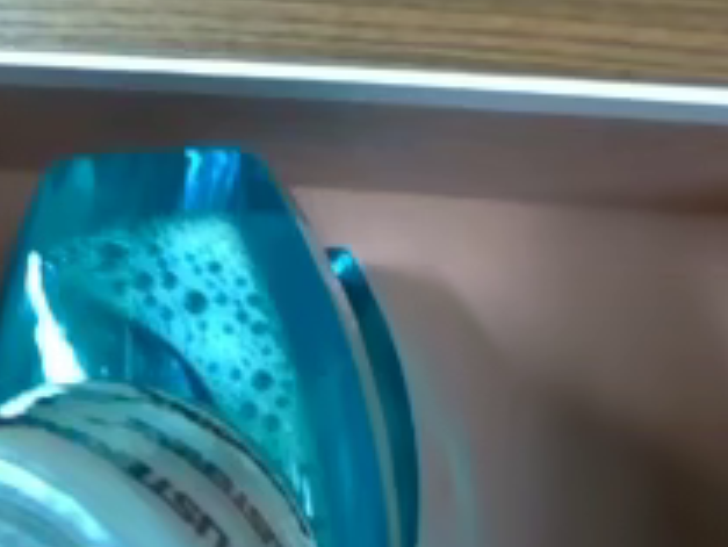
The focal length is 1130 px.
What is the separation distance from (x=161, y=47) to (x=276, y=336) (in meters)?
0.155

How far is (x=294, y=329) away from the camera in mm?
98

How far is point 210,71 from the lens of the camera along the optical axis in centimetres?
13.9

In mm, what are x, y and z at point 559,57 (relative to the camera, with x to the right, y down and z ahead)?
(39, -44, 233)

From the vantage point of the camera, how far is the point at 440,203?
0.229 m

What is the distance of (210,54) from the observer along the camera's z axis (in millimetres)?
236

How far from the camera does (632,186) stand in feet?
0.656

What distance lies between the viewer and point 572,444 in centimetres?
22.4

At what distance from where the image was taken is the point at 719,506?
0.729 ft

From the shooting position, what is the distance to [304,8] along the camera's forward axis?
236 mm

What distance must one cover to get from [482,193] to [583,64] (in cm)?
3.6

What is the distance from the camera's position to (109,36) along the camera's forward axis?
0.780 feet

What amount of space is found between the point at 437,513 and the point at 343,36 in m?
0.099

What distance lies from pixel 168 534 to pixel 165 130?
0.131 meters

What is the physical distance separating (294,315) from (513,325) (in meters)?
0.133

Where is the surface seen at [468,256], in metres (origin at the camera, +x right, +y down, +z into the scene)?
(0.020, -0.004, 0.228)

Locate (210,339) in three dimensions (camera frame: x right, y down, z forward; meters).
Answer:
(-0.013, 0.005, 0.093)
